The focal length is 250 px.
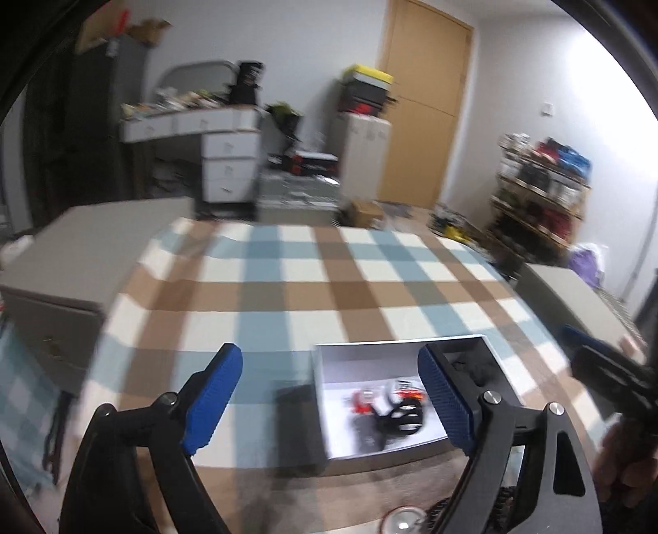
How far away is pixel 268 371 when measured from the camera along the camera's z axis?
24.0cm

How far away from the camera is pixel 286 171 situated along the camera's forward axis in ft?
4.408

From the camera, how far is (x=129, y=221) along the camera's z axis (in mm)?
365

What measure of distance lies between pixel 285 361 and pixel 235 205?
158.5 cm

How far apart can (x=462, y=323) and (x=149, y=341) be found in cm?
42.2

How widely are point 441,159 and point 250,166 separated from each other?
1.761 m

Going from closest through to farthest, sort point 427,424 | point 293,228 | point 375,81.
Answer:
point 427,424 → point 293,228 → point 375,81

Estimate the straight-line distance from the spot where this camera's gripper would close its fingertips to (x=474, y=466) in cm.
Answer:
9.6

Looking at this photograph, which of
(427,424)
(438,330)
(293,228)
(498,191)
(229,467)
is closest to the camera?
(229,467)

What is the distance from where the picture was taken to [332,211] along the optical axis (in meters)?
1.430

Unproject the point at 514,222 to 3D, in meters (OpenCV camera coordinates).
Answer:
(1.296, -0.412, 1.396)

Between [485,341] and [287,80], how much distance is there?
204.2 centimetres

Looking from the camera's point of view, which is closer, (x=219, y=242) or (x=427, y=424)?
(x=427, y=424)

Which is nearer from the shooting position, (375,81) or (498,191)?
(375,81)

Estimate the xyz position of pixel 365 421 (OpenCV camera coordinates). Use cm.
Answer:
(3.3, 13.1, 20.7)

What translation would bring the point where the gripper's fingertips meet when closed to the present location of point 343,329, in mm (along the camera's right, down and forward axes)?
(17, 25, 172)

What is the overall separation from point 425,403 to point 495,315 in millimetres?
246

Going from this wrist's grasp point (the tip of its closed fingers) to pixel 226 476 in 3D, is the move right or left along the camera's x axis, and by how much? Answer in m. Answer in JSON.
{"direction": "left", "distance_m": 0.082}

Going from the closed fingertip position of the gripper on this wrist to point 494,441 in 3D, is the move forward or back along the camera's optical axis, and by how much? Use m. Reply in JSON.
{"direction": "back", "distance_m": 0.082}

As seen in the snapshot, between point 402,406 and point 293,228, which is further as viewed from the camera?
point 293,228

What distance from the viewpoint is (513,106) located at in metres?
1.226

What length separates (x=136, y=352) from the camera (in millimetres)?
215

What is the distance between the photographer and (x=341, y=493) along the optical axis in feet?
0.488

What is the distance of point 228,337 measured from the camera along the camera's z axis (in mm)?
264

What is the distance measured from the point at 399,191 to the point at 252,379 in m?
2.311

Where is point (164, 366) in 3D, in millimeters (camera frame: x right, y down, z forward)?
(-173, 90, 213)

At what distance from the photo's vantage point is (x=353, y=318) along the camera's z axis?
1.057ft
